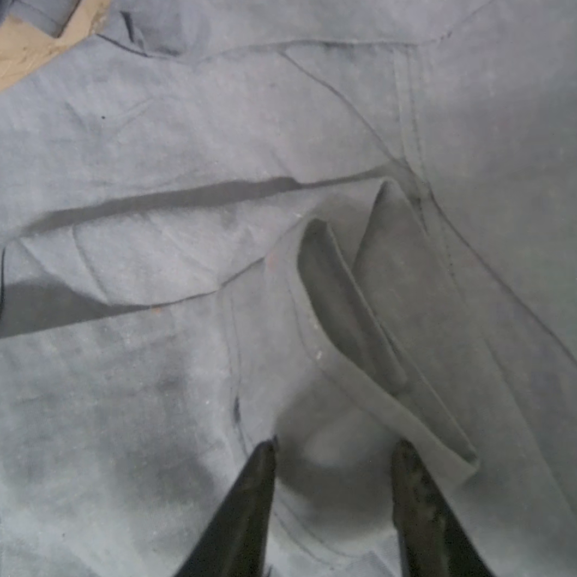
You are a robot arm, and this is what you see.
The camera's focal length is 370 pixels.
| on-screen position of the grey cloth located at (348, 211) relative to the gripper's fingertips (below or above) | above |
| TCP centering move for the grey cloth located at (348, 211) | right 0.6 cm and up 4.6 cm |
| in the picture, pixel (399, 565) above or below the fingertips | below |
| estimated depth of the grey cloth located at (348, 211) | 12.0 cm |
